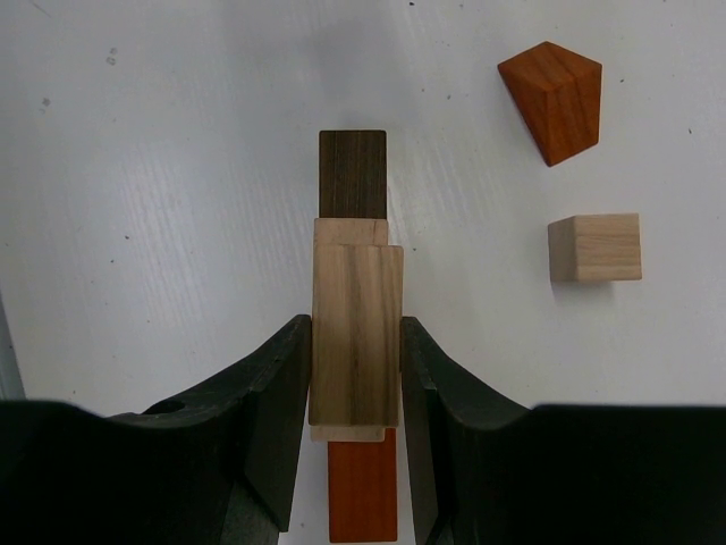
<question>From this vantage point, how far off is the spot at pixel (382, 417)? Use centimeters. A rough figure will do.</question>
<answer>14 cm</answer>
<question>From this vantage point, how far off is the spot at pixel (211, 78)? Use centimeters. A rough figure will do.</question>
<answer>22 cm</answer>
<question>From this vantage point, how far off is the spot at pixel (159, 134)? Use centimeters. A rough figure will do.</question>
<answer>22 cm</answer>
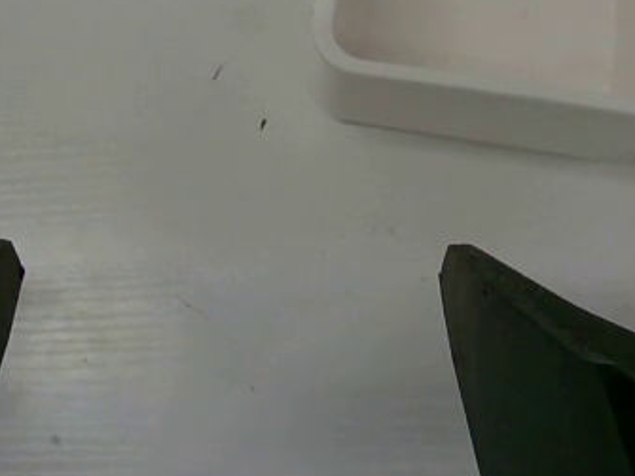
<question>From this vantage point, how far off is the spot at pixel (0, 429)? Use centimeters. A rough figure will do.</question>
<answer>28 cm</answer>
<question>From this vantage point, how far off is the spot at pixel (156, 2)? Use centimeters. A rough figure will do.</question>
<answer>31 cm</answer>
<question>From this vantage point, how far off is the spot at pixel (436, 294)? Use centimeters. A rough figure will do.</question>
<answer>31 cm</answer>
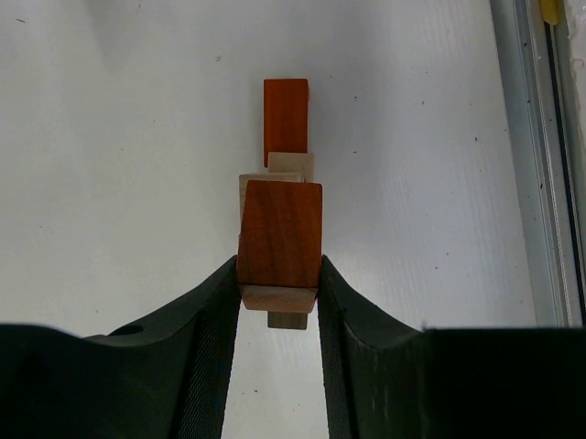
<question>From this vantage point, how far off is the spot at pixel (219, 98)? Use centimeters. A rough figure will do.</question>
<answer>27 cm</answer>
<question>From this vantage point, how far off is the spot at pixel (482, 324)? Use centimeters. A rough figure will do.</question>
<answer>29 cm</answer>
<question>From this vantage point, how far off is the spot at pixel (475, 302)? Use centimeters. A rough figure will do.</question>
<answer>28 cm</answer>
